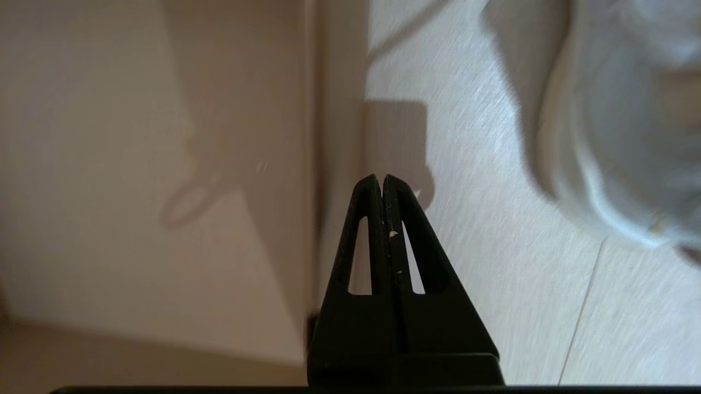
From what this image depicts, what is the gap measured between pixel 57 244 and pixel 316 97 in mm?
246

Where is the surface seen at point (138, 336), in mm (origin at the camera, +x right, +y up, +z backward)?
(-183, -119, -300)

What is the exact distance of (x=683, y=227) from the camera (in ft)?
0.67

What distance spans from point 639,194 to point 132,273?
35.7cm

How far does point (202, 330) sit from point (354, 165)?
19.4 centimetres

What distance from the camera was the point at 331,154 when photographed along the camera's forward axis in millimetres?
220

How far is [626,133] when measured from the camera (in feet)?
0.64

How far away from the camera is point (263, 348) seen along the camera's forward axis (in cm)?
28.8

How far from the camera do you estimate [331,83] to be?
7.90 inches

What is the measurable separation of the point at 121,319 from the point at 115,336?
0.053 feet

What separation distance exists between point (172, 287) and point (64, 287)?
3.99 inches

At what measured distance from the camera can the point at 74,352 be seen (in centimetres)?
27.4

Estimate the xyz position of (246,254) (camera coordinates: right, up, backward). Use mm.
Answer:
(-77, -41, -257)

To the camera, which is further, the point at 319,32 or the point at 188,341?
the point at 188,341

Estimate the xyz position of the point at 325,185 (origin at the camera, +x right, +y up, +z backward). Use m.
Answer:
(-0.018, 0.008, -0.229)

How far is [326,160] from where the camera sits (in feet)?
0.73

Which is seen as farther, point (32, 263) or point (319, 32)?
point (32, 263)

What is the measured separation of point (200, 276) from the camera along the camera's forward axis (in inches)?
10.69

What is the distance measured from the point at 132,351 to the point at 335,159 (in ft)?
0.74

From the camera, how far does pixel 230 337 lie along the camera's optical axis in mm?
290

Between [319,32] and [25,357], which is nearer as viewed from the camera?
[319,32]
